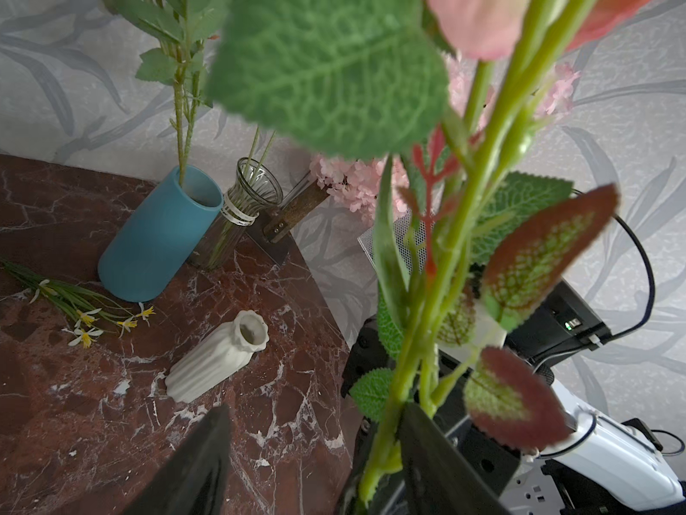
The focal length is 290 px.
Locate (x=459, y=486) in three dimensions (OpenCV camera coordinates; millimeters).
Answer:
(24, 45, 63)

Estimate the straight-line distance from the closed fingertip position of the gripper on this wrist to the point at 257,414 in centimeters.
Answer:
47.8

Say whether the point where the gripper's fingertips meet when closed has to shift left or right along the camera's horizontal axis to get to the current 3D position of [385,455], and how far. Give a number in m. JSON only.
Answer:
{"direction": "right", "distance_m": 0.023}

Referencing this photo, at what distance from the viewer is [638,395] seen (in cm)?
62.4

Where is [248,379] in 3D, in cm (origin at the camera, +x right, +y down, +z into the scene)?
(-17.7, 21.1, 51.9)

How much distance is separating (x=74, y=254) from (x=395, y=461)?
0.517 m

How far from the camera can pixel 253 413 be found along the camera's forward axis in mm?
494

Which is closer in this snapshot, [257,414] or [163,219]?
[163,219]

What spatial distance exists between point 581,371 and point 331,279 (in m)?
0.630

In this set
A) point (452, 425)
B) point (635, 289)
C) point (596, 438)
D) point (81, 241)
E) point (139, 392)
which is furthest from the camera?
point (635, 289)

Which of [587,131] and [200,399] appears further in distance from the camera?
[587,131]

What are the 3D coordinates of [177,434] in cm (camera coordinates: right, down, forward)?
(-23.4, 23.3, 38.5)

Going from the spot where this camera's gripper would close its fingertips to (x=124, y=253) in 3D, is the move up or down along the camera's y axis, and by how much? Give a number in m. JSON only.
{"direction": "up", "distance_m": 0.055}

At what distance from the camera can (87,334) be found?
0.343 m

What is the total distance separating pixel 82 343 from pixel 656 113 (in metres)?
1.034

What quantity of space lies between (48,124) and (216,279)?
0.357 m

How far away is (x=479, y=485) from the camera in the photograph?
65 mm

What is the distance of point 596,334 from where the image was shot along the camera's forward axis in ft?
0.687

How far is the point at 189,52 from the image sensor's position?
202 millimetres

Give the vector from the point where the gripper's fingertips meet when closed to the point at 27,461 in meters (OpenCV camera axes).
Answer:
(-0.314, 0.146, 0.169)

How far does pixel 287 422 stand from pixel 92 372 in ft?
1.088

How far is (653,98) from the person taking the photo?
60.6 cm

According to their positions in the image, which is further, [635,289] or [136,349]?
[635,289]

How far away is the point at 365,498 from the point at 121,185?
0.633 m

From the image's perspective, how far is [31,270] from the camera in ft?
1.088

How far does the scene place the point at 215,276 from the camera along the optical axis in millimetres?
583

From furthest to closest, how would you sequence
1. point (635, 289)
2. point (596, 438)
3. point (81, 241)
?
point (635, 289)
point (81, 241)
point (596, 438)
